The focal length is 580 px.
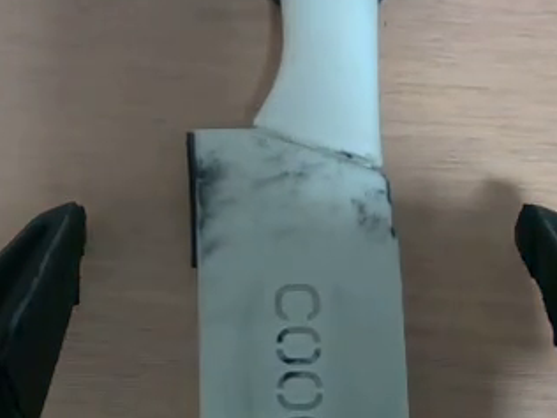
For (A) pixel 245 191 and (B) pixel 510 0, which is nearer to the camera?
(A) pixel 245 191

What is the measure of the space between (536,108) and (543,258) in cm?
5.2

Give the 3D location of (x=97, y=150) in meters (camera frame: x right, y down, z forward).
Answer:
(-0.044, -0.014, 0.137)

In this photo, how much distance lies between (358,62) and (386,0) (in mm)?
33

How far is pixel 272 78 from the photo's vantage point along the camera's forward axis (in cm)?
14.6

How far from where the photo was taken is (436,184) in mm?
141

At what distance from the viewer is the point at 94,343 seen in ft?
0.407

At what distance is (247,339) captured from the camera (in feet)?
0.362

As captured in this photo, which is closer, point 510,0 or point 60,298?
point 60,298

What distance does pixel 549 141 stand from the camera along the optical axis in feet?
0.487

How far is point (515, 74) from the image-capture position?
0.153 meters

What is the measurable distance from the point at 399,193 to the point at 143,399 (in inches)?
2.97

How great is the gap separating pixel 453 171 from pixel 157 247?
74mm

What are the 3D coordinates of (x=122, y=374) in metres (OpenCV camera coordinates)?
(-0.034, 0.036, 0.123)

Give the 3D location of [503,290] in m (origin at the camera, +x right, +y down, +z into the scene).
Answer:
(0.052, 0.019, 0.136)

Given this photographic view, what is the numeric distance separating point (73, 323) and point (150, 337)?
0.017 metres

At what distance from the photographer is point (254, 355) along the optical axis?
0.359ft

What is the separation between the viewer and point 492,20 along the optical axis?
0.515ft

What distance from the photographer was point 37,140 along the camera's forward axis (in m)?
0.137
